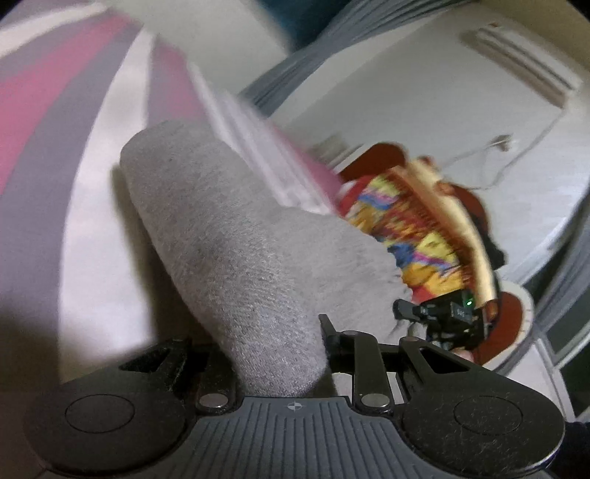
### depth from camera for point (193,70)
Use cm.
about 62.0 cm

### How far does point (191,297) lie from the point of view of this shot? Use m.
about 0.097 m

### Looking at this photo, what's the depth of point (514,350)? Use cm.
about 98.5 cm

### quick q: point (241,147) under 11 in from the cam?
no

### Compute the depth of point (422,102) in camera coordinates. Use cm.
about 153.4 cm

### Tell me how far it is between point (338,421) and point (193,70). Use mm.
about 857 mm

